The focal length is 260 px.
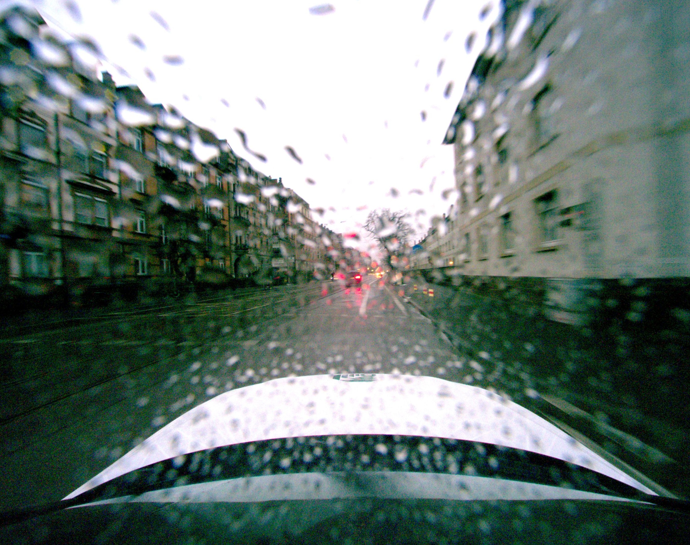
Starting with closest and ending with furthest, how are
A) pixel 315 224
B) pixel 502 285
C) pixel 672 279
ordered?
pixel 672 279 < pixel 502 285 < pixel 315 224

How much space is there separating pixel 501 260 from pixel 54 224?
26371mm

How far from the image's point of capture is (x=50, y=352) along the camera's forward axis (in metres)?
17.3

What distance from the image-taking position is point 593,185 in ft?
18.9

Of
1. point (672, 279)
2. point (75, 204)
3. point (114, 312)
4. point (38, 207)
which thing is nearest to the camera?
point (672, 279)

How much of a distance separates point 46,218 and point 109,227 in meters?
3.62

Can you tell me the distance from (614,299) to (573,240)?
1.72m

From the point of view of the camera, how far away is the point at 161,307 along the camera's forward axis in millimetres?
19889

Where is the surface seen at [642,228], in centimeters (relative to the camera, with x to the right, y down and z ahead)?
(615, -90, 534)

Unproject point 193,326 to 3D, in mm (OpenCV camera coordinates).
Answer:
(-4887, 1731, 8645)

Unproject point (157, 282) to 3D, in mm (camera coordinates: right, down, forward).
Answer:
(-14907, 807, 21352)

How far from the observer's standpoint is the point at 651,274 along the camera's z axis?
5.29 metres

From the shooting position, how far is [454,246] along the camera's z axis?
43.6m

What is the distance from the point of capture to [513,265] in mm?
9792

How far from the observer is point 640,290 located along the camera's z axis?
5341mm

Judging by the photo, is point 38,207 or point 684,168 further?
point 38,207

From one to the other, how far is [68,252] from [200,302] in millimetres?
8929

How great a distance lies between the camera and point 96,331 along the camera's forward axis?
861 cm

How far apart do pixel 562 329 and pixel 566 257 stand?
2.12 m

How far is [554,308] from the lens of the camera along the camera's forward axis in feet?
22.3

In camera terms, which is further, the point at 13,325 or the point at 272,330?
the point at 13,325

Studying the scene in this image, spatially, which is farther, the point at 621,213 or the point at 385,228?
the point at 385,228

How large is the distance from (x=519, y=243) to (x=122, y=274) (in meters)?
27.3
